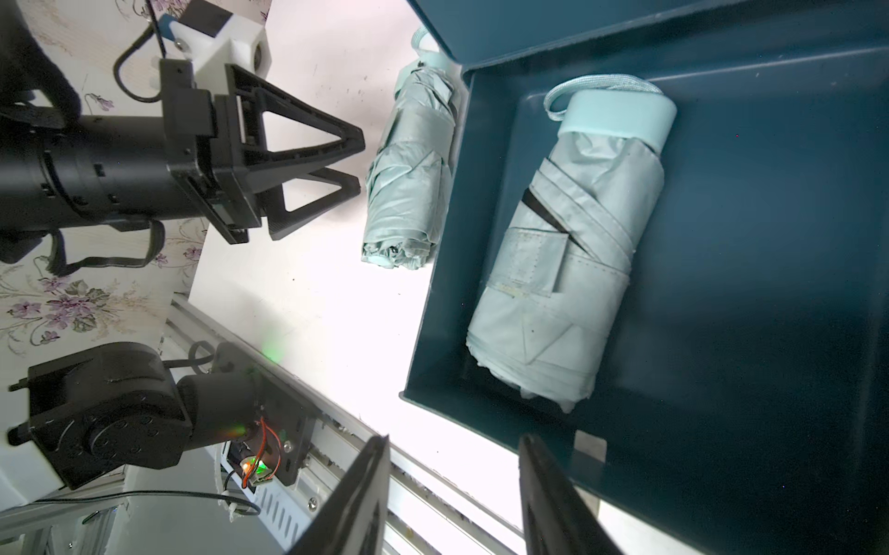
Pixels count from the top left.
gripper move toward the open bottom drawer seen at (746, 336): 13.5cm right, then 0.1cm up, then 5.4cm forward.
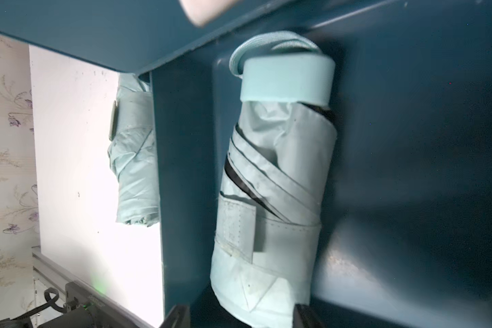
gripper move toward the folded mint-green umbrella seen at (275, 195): 2.0cm right, then 2.8cm up, then 4.8cm forward.
